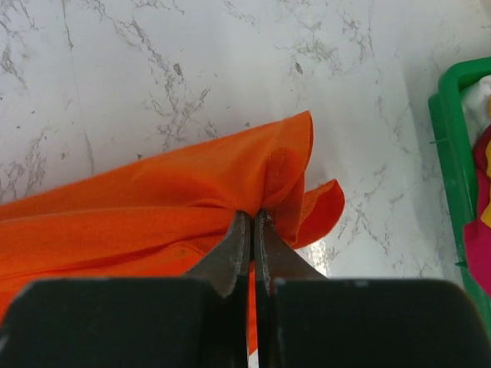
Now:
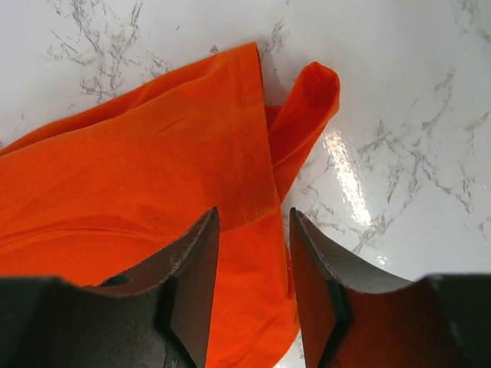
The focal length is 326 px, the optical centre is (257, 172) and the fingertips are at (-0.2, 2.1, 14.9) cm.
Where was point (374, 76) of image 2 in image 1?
[339, 160]
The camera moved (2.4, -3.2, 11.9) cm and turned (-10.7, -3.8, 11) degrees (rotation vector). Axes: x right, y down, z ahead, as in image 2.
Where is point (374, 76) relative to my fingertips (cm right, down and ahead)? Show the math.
Match in image 1: (339, 160)
Lens distortion: small
With the camera's turn undone = (339, 160) rotated by (10.7, 3.8, -11) degrees = (355, 79)
Parallax in x = 355 - 374 = -19 px
Pixels from centre = 355 - 257 = 98 px
Depth = (focal length * move right - pixels from centre * move ahead) / parallax = (326 * 2.4 - 98 * 11.9) / (-19) = (782.4 - 1166.2) / (-19) = -383.8 / (-19) = 20.2 cm
Right of the camera = (x - centre x) * depth / focal length = (374 - 257) * 20.2 / 326 = 7.2 cm
Down from the camera = (y - centre y) * depth / focal length = (76 - 172) * 20.2 / 326 = -5.9 cm
Offset = (right, down, depth) - fingertips = (7.2, -5.9, 20.2) - (-0.2, 2.1, 14.9) = (7.4, -8.0, 5.3) cm
Between the fingers? no
